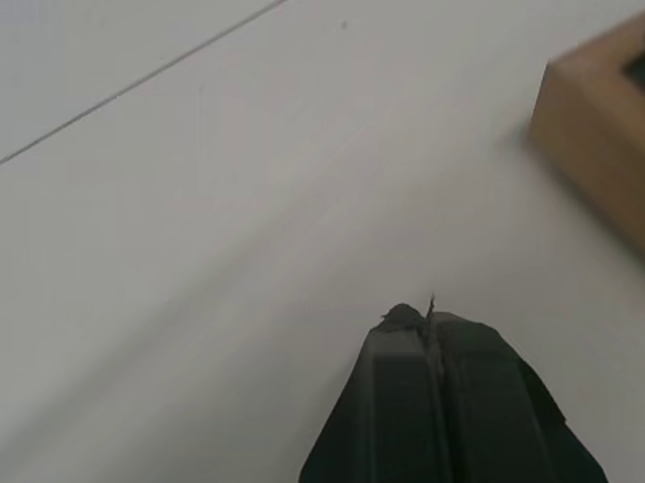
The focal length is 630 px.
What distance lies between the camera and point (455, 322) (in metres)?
0.080

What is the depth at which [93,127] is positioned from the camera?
5.47 inches

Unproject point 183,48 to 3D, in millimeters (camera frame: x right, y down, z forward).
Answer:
(-32, -44, 150)

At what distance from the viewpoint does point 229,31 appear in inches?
6.00

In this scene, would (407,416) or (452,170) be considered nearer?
(407,416)

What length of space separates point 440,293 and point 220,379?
0.128 feet

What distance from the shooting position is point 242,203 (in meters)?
0.122

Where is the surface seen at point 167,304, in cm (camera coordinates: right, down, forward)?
(-2.7, 1.1, 11.1)

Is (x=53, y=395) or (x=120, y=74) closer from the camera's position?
(x=53, y=395)

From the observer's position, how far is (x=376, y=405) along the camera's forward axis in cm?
6.6

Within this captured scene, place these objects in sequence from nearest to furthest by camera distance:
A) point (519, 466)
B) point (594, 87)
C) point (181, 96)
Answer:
point (519, 466) → point (594, 87) → point (181, 96)

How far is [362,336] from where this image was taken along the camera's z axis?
0.339ft

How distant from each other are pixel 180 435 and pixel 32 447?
2.3 cm

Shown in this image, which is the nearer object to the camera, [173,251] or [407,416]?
[407,416]

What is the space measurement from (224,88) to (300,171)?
0.101ft

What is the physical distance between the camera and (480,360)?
0.070 m

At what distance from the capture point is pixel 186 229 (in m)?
0.120

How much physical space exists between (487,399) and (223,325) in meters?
0.055

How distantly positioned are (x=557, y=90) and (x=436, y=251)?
0.035 metres

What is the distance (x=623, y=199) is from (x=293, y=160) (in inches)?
2.42

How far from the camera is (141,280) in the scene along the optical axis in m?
0.115

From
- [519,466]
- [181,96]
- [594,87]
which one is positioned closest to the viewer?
[519,466]

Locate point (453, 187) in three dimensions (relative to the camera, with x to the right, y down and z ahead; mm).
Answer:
(25, -10, 117)
